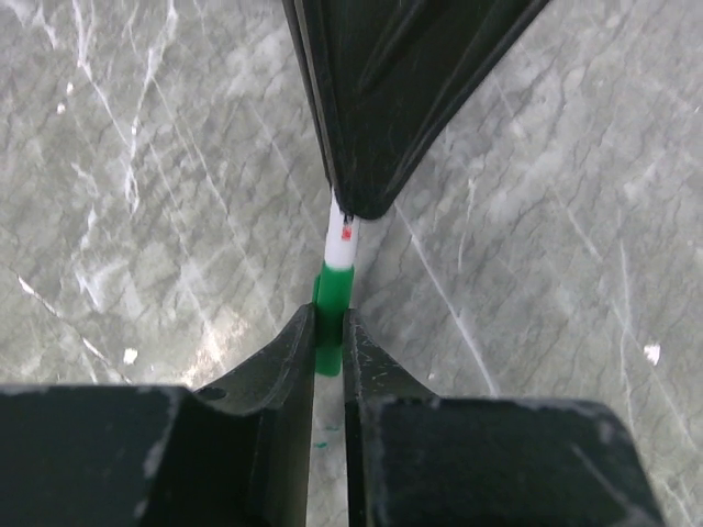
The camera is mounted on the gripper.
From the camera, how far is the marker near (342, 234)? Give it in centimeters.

13.2 cm

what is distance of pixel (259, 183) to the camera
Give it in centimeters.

20.3 cm

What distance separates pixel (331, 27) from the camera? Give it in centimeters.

9.9 cm

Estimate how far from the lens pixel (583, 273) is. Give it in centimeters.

20.7 cm

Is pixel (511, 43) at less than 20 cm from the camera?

Yes

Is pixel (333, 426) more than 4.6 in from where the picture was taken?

Yes

